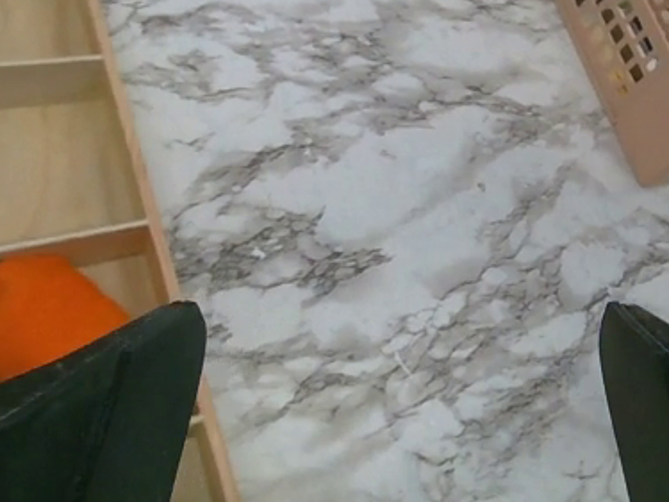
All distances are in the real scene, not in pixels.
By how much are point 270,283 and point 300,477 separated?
122 millimetres

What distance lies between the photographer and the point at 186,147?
48.1cm

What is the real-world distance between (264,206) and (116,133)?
4.01 inches

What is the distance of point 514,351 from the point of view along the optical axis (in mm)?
496

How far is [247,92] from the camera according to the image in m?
0.510

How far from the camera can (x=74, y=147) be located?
1.493ft

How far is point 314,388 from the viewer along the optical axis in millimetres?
446

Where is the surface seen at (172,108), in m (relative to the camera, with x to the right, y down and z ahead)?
(-0.108, -0.097, 0.489)

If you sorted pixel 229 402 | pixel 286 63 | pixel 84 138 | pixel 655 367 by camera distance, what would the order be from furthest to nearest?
pixel 286 63 → pixel 84 138 → pixel 229 402 → pixel 655 367

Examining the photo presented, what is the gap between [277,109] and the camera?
512mm

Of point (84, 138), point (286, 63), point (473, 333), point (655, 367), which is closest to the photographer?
point (655, 367)

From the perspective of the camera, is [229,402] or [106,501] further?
[229,402]

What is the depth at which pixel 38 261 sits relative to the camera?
1.269ft

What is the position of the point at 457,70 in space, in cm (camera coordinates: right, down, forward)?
(10.4, -15.2, 57.7)

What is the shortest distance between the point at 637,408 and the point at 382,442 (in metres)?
0.341

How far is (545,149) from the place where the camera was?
573 millimetres

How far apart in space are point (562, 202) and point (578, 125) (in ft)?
0.279

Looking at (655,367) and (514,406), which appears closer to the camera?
(655,367)

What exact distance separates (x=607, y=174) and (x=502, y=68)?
0.130 meters

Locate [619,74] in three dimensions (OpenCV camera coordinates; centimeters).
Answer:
(25.2, -15.6, 58.6)

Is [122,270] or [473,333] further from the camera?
[473,333]

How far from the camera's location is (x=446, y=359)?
0.478 meters

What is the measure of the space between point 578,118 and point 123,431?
1.848 feet
